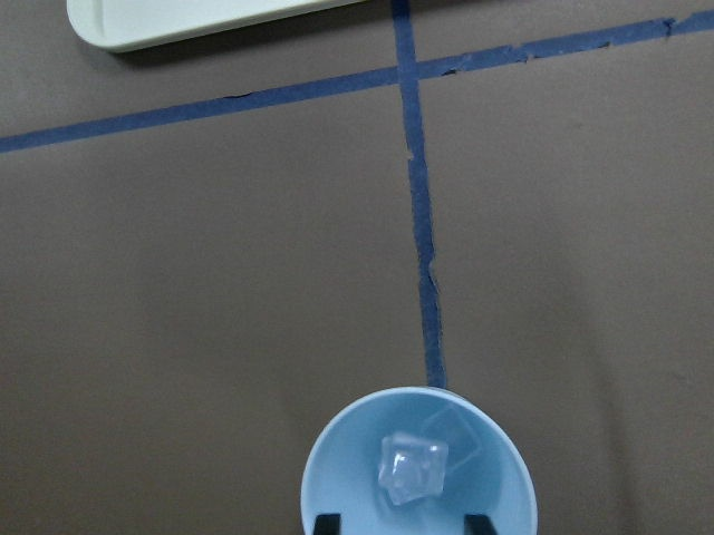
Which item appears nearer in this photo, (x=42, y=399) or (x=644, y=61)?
(x=644, y=61)

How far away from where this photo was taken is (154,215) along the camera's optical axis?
0.954 feet

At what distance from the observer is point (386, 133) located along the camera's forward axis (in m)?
0.269

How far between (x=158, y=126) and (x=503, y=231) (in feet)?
0.658

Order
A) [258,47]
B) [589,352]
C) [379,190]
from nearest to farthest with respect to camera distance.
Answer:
[589,352], [379,190], [258,47]

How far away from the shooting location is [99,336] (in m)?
0.290

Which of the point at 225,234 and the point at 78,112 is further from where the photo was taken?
the point at 78,112

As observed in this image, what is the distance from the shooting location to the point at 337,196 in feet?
0.889

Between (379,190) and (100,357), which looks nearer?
(379,190)

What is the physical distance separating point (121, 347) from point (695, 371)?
0.289 m

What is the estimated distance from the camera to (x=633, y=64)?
0.248m

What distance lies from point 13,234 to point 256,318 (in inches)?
6.41

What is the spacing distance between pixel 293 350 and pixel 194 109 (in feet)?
0.484

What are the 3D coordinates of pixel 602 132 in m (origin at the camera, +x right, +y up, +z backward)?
(0.118, 0.064, -0.248)

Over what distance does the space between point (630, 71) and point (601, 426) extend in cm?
16.9

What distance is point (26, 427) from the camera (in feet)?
0.963

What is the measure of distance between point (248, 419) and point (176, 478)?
5.1 cm

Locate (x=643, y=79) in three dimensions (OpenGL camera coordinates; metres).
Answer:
(0.136, 0.089, -0.247)

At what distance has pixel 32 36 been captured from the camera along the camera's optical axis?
32.0 centimetres

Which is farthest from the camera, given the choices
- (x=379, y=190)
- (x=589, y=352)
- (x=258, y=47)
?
(x=258, y=47)

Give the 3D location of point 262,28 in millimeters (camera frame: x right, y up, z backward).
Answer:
(-54, 133, -289)

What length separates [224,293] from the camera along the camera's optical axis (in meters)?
0.278

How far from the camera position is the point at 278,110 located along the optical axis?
0.282m
